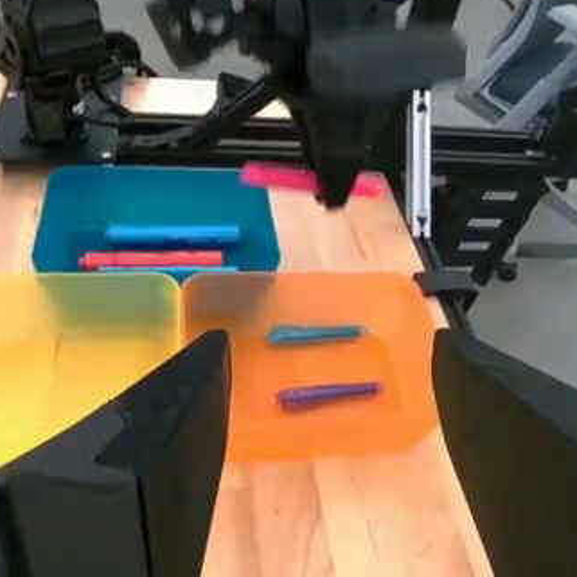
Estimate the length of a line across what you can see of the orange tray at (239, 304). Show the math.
True size ≈ 13.6 cm
Opposite edges: (306, 274), (313, 457)
Apparent size = √((313 − 306)² + (457 − 274)²) = 183 px
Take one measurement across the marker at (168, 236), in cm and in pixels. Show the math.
True size ≈ 11.9 cm
Opposite edges: (105, 236), (239, 236)
Apparent size = 239 − 105 = 134 px
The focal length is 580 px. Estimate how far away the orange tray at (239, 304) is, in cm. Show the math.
Depth = focal length × true size / apparent size = 580 × 13.6 / 183 = 43.1 cm
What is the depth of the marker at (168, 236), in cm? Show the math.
Depth = focal length × true size / apparent size = 580 × 11.9 / 134 = 51.5 cm
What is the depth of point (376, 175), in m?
0.683
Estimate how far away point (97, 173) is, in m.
0.501
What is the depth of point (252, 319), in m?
0.473
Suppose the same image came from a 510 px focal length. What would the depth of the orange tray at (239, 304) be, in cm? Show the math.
Depth = focal length × true size / apparent size = 510 × 13.6 / 183 = 37.9 cm
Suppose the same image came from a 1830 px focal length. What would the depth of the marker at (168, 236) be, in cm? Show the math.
Depth = focal length × true size / apparent size = 1830 × 11.9 / 134 = 162.5 cm
